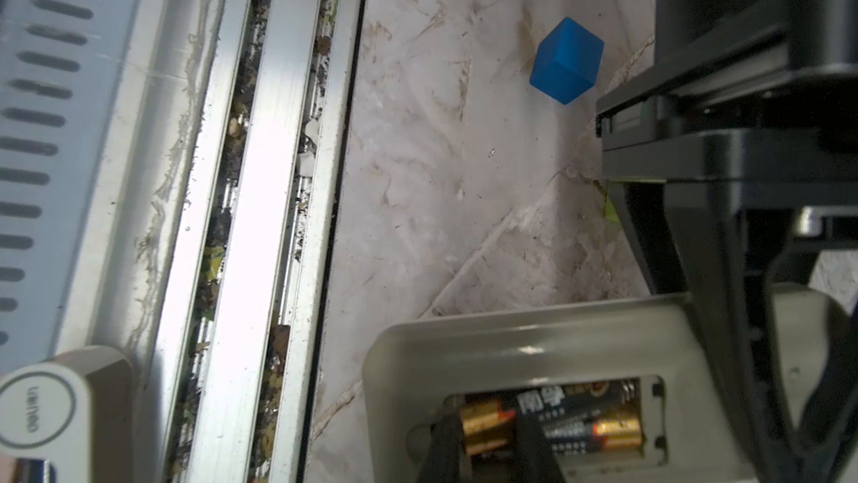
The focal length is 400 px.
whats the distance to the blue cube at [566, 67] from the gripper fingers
19.0 cm
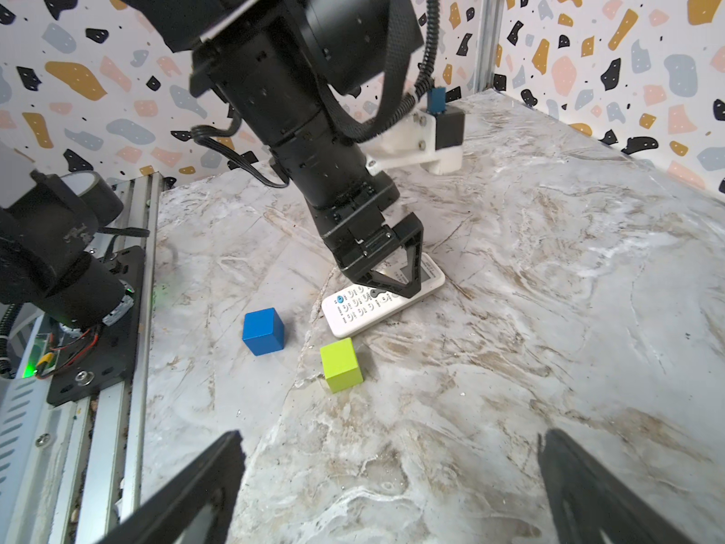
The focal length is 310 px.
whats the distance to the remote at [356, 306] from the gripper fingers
22.6 cm
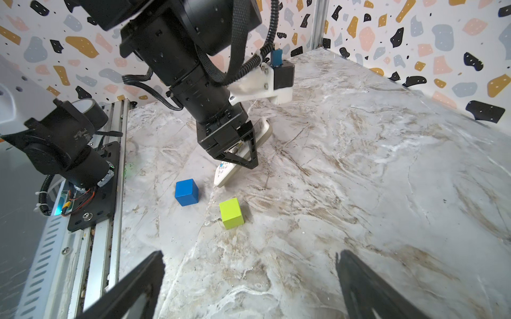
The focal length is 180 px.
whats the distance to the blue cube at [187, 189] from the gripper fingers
23.4 cm
